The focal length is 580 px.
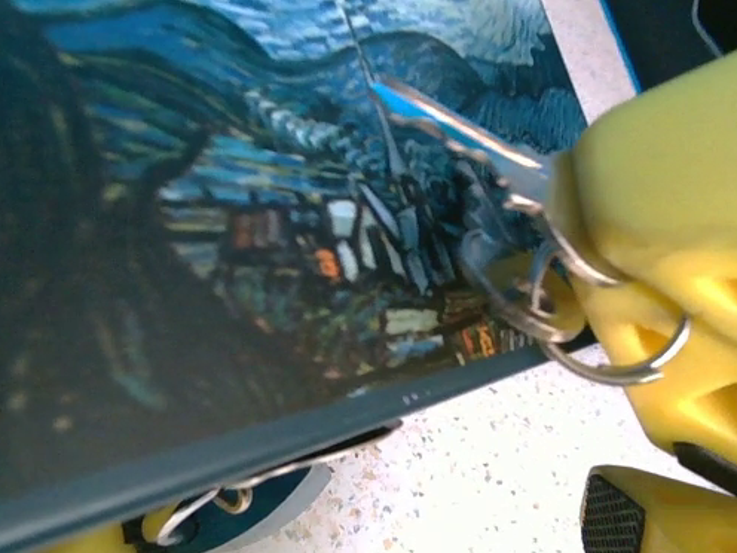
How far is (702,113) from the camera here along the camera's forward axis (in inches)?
1.94

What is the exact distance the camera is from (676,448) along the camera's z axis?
69mm

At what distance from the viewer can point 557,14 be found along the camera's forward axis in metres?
0.424

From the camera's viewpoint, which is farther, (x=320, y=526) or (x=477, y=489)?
(x=477, y=489)

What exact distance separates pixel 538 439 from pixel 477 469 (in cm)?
4.2

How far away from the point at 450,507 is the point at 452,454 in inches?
0.60

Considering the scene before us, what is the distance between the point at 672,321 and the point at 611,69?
49.8 centimetres

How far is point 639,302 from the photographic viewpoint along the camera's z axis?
2.09 inches

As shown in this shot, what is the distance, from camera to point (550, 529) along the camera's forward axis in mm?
195

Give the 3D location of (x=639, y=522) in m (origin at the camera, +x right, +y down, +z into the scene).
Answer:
(0.035, 0.032, 0.074)

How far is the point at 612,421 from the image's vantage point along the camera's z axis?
0.259 metres

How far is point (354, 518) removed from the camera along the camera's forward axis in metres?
0.138

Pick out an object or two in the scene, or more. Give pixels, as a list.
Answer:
- key ring [620, 357]
- wire ring [244, 494]

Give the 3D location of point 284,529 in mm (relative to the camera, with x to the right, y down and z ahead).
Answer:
(-18, 55, 124)

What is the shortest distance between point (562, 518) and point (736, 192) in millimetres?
186

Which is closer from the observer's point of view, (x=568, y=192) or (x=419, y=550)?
(x=568, y=192)

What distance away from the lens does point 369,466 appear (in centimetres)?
14.7

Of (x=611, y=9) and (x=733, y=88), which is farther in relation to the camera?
(x=611, y=9)
